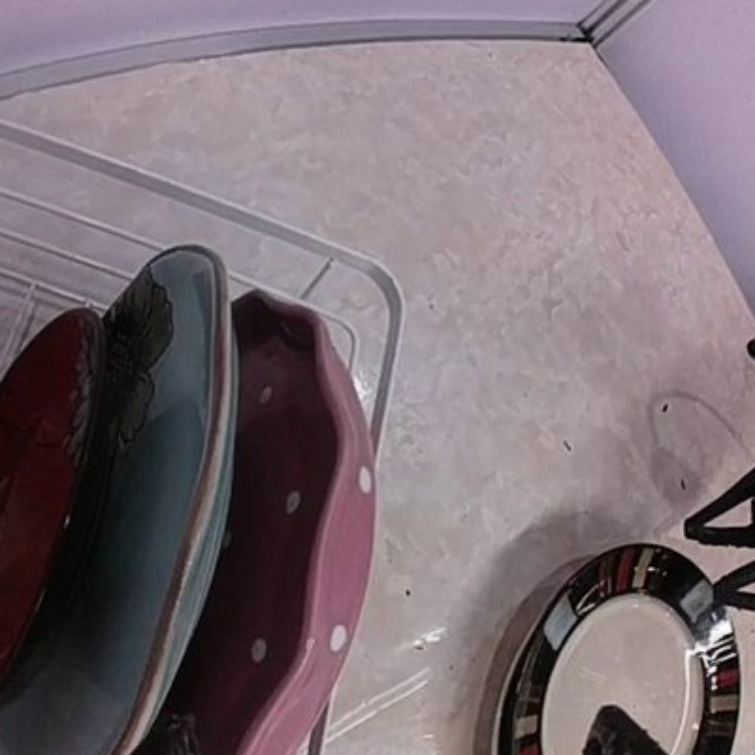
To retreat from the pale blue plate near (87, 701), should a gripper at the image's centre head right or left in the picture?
right
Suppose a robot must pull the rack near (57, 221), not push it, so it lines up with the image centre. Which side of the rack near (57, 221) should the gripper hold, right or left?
right
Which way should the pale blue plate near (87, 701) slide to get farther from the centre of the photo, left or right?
left
